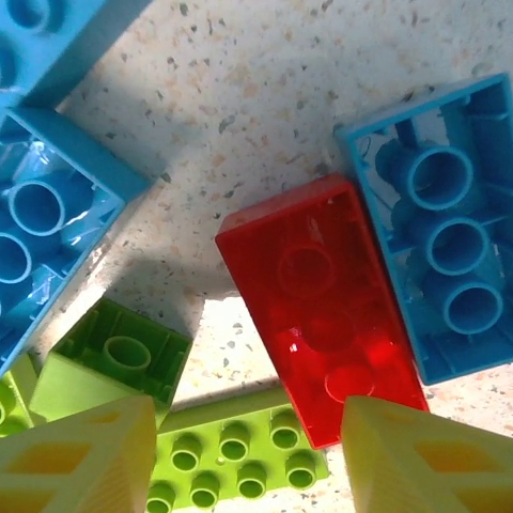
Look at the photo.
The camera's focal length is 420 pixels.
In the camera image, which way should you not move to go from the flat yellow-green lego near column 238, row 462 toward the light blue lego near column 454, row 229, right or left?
Left.
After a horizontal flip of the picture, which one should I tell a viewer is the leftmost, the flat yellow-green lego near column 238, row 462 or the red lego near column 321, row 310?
The red lego.
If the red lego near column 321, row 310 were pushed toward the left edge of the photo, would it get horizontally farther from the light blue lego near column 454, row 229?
Yes.
